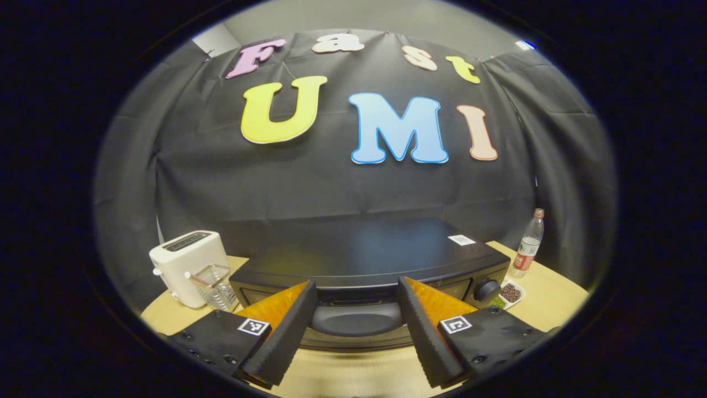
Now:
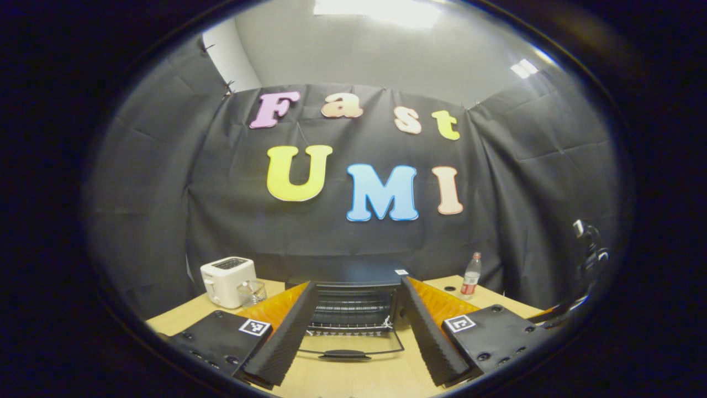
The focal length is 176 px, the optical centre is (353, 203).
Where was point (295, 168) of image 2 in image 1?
[278, 104]
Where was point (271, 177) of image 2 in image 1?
[247, 119]
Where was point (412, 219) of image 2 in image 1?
[441, 162]
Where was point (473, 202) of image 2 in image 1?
[506, 150]
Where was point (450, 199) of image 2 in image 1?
[483, 143]
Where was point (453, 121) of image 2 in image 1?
[470, 67]
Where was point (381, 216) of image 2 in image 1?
[400, 157]
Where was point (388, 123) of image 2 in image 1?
[396, 58]
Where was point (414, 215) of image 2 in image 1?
[443, 157]
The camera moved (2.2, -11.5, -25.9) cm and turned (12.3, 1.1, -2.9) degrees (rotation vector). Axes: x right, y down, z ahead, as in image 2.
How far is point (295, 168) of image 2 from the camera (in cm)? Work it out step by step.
In image 1: (278, 104)
Lens distortion: too large to triangulate
Depth by eye ≈ 86.2 cm
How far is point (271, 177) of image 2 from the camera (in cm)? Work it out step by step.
In image 1: (247, 119)
Lens distortion: too large to triangulate
Depth by eye ≈ 83.0 cm
